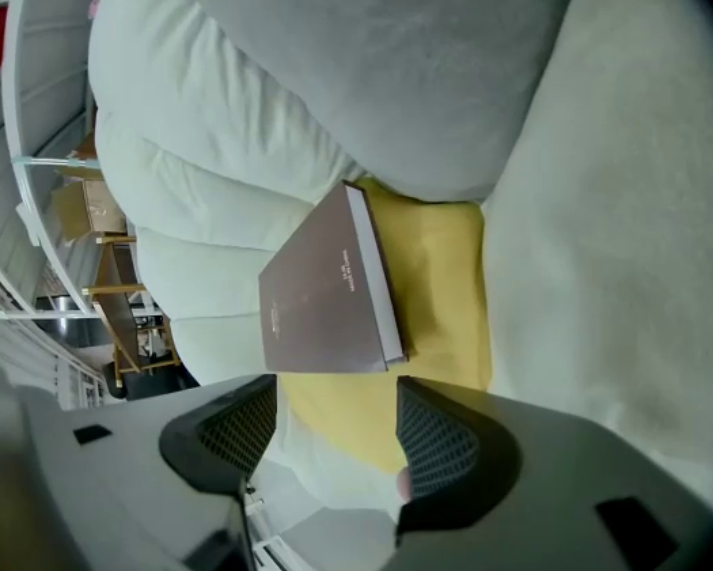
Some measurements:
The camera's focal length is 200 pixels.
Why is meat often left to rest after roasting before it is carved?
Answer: Resting helps the meat hold on to its juices when it is cut.
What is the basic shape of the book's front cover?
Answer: Rectangular
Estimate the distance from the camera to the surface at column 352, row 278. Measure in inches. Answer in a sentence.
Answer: The surface at column 352, row 278 appears at a camera distance of 6.1 inches.
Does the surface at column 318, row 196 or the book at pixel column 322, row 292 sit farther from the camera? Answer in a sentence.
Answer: Of the pair the surface at column 318, row 196 and the book at pixel column 322, row 292, the one farther out is the surface at column 318, row 196.
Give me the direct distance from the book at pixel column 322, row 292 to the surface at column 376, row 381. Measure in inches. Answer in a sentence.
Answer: As the crow flies, the book at pixel column 322, row 292 to the surface at column 376, row 381 is 3.8 inches.
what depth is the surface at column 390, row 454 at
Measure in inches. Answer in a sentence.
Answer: The camera sees the surface at column 390, row 454 at a depth of 7.5 inches.
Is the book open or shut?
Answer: Shut
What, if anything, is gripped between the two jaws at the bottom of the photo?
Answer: Nothing
